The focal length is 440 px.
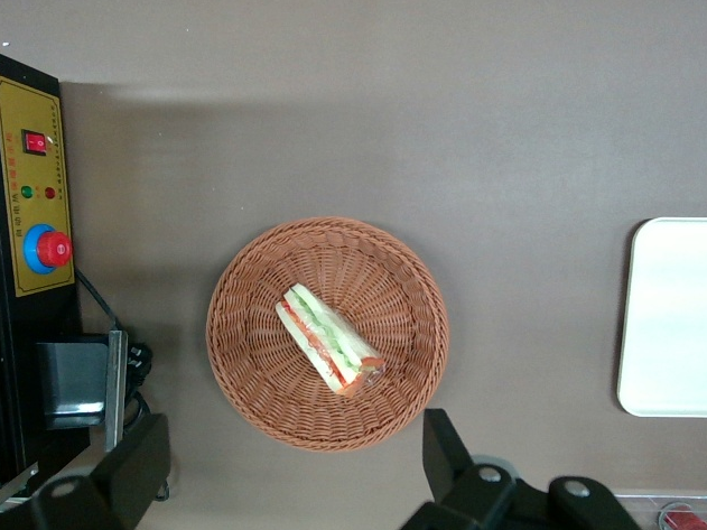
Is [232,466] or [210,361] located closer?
[210,361]

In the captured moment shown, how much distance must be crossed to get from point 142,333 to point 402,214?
1.253ft

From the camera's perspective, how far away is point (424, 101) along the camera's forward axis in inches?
21.28

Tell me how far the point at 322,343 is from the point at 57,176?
38.1cm

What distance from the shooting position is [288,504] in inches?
24.02

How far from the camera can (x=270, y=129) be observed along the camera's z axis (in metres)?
0.549

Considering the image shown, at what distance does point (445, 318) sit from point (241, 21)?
17.26 inches

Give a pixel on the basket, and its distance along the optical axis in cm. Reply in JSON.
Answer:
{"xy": [251, 365], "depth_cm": 56.6}

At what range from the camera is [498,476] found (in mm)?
103

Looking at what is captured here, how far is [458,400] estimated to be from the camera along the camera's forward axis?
585 millimetres

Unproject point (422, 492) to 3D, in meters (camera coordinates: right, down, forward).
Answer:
(0.098, 0.319, 0.603)

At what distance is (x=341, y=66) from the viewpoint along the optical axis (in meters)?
0.538

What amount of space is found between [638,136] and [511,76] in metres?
0.176

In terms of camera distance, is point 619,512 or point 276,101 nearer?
point 619,512

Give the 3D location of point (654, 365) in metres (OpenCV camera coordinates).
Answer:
(0.401, 0.134, 0.570)

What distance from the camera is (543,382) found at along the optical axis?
22.80 inches

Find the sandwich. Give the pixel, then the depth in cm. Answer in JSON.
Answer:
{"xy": [329, 340], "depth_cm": 48.3}

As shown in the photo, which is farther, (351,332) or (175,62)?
(175,62)

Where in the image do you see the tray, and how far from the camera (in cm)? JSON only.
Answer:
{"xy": [668, 321], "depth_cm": 56.3}

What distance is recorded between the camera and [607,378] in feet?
1.890
